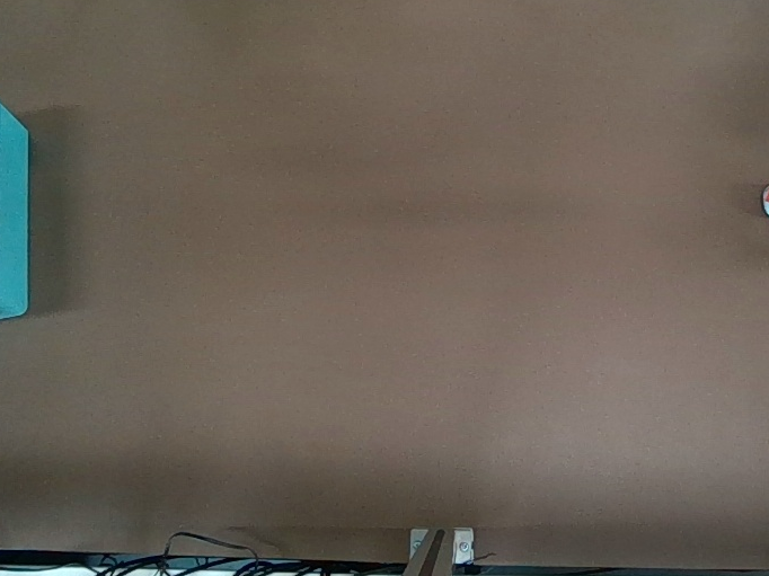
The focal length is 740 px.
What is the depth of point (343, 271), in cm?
107.6
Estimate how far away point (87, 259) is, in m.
1.08
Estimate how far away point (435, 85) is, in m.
1.17
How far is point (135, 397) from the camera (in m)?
1.02
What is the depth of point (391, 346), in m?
1.04
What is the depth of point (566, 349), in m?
1.04
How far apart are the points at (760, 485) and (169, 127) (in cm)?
100.0
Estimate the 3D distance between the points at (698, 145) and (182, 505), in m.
0.91
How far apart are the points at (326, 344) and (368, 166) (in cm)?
27.8
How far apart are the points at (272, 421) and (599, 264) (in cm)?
51.4
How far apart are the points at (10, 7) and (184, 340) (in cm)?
65.9
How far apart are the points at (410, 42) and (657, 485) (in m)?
0.76
